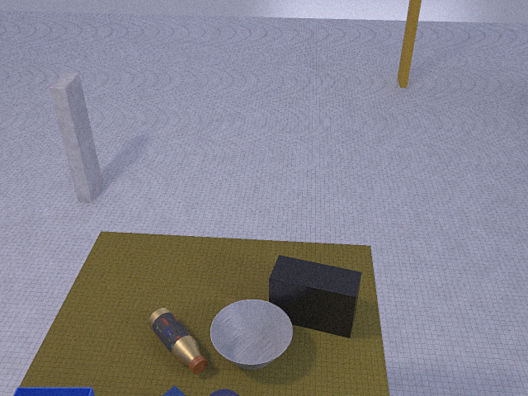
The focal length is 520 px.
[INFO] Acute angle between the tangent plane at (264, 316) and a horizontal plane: 61 degrees
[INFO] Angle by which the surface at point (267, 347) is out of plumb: 90 degrees
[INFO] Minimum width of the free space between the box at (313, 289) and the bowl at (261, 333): 0.9 cm
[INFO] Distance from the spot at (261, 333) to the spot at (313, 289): 13.9 cm
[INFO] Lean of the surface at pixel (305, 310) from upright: 0 degrees
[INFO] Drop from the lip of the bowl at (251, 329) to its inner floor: 5.5 cm
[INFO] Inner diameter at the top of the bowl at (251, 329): 14.2 cm
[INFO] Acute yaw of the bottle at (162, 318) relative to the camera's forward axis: 39 degrees
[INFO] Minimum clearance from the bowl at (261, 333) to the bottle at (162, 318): 2.6 cm
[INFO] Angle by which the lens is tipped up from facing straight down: 54 degrees
